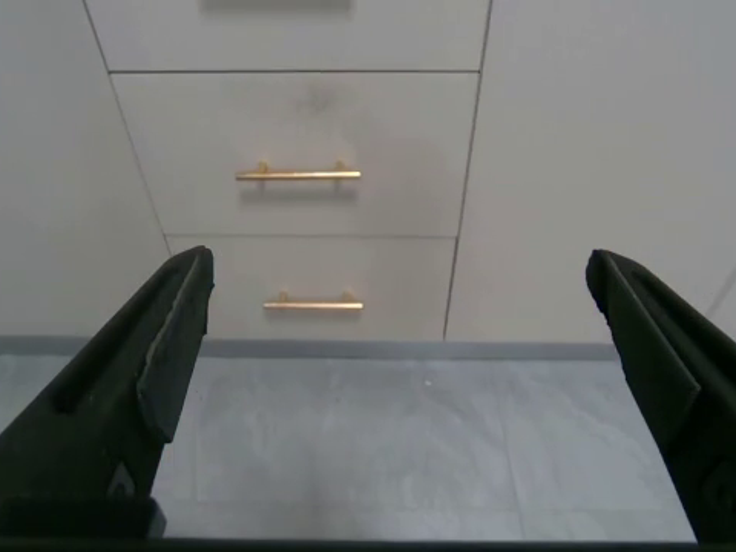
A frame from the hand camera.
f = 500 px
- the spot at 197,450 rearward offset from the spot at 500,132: 21 cm.
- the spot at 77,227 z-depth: 71 cm.
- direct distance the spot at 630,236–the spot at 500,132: 27 cm.
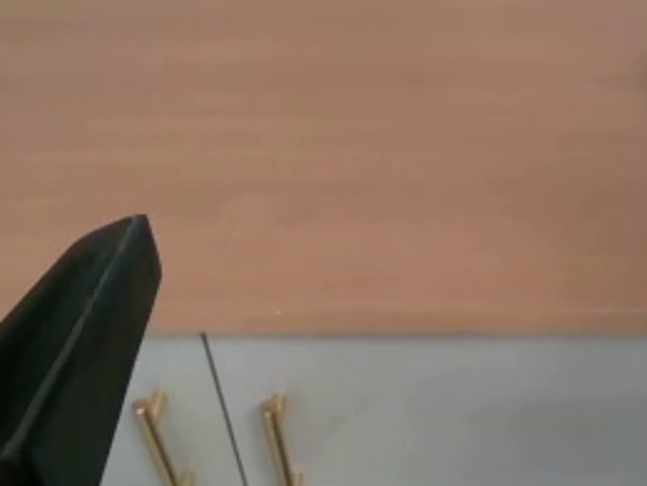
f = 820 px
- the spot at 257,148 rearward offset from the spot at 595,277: 13 cm.
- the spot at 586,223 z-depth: 50 cm.
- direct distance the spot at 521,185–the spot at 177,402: 27 cm.
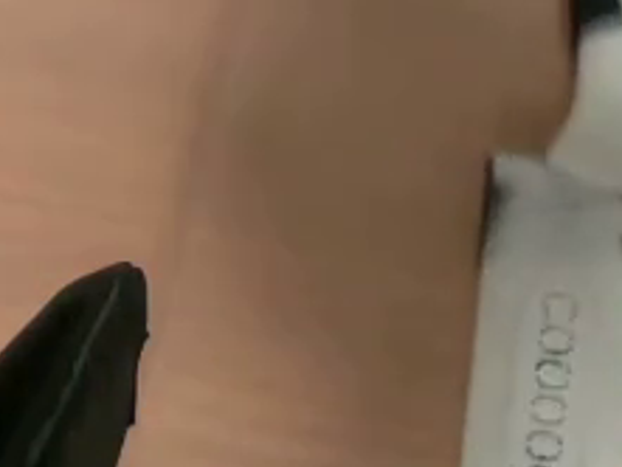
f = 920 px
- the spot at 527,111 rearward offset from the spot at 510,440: 4 cm.
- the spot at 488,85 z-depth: 27 cm.
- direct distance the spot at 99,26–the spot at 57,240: 7 cm.
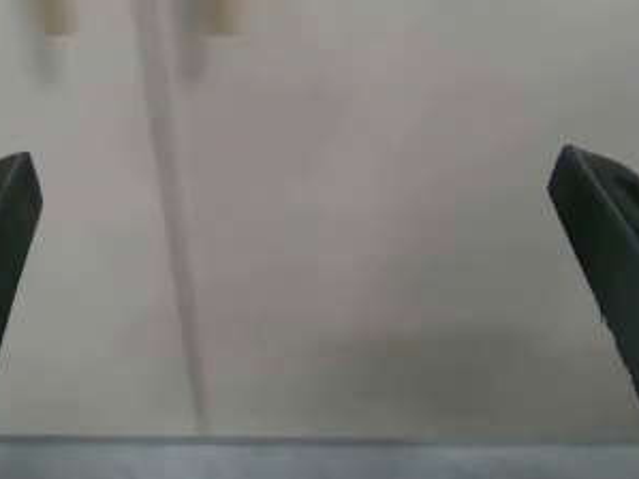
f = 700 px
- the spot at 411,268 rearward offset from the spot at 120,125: 11 cm.
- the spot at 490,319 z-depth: 55 cm.
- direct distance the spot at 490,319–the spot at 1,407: 44 cm.
